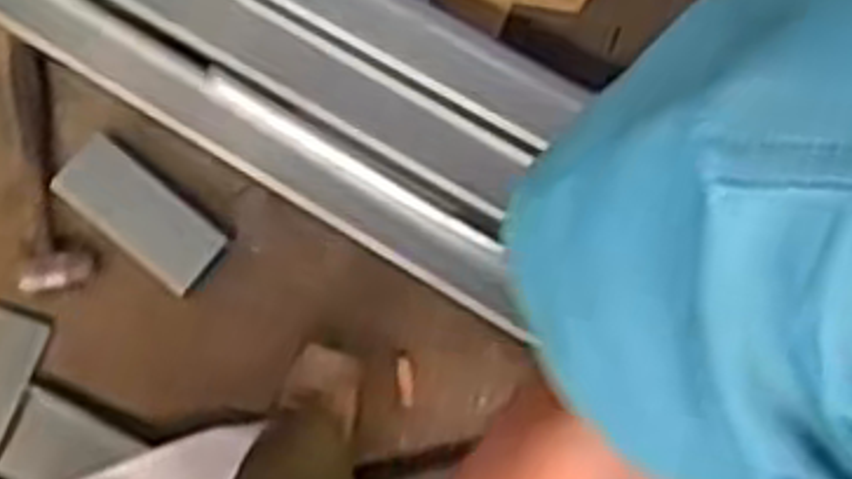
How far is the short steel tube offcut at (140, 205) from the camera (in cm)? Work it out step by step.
Endpoints: (70, 156), (211, 270)
True span ~ 12.9 cm
Apparent span = sqrt((211 - 70)**2 + (270 - 156)**2) = 181 px
Focal length ~ 1440 px
Depth = focal length * true span / apparent span = 1440 * 12.9 / 181 = 102.6 cm
